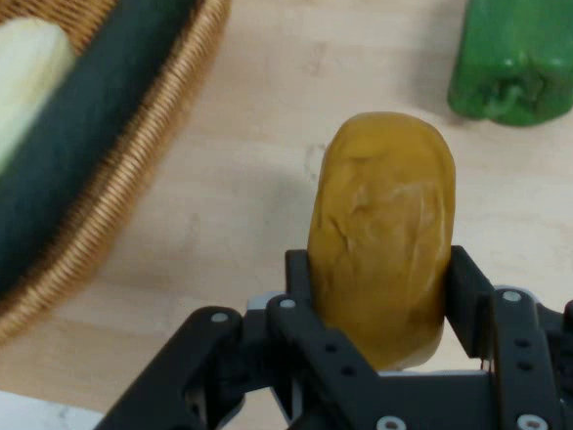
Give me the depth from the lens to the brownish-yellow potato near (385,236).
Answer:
17.1 centimetres
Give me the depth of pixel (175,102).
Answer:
30.5 centimetres
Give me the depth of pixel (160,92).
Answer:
29.7 centimetres
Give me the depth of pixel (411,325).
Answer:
17.7 centimetres
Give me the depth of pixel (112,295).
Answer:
32.5 centimetres
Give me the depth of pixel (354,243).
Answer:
17.3 centimetres
